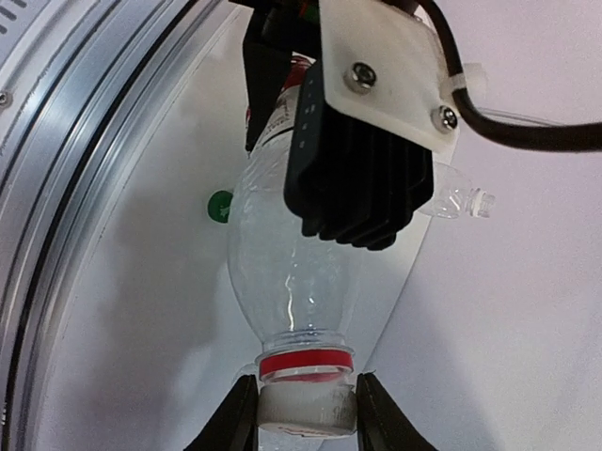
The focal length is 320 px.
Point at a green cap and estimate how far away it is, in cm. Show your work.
Pixel: (218, 207)
Edges: (216, 221), (222, 190)
Apparent size = sqrt((222 - 216)**2 + (221 - 190)**2) = 32 px
Physical size ~ 2.9 cm
Depth = focal length * physical size / apparent size = 320 * 2.9 / 32 = 29.0 cm
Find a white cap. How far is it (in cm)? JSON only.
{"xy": [308, 409], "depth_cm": 8.0}
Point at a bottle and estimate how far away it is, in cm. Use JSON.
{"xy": [454, 199], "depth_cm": 32.4}
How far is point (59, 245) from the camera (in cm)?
19.8
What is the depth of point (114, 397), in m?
0.254
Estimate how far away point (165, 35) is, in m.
0.212
